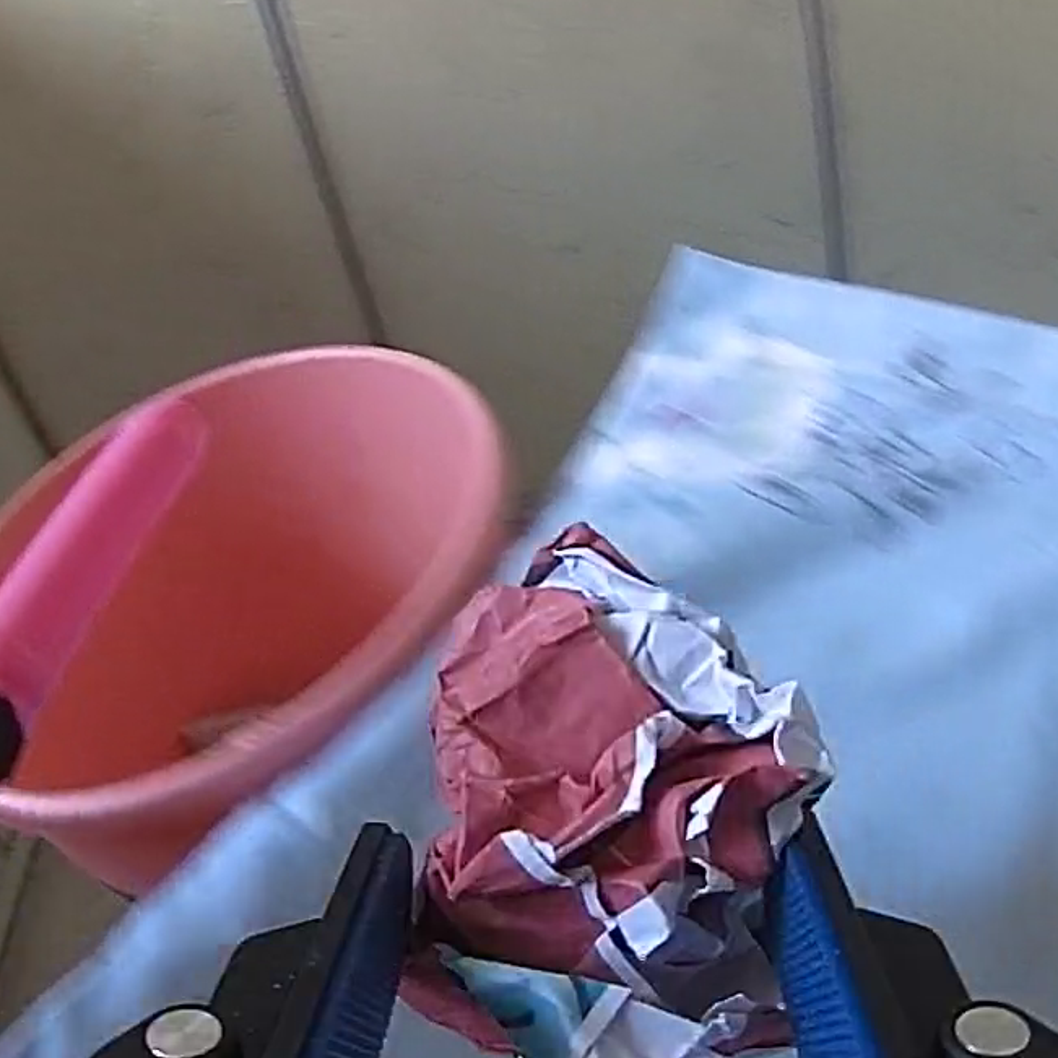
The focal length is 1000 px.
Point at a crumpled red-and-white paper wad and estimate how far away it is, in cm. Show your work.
Position in the image: (623, 800)
Endpoints: (444, 815), (780, 848)
Size in the image = √((780 - 444)² + (848 - 815)²) = 338 px
Real size ≈ 4.0 cm
Distance from the camera = focal length · real size / size in the image = 1000 · 4.0 / 338 = 11.8 cm
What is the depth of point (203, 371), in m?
0.857
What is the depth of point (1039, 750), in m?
0.213
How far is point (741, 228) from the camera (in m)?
0.773
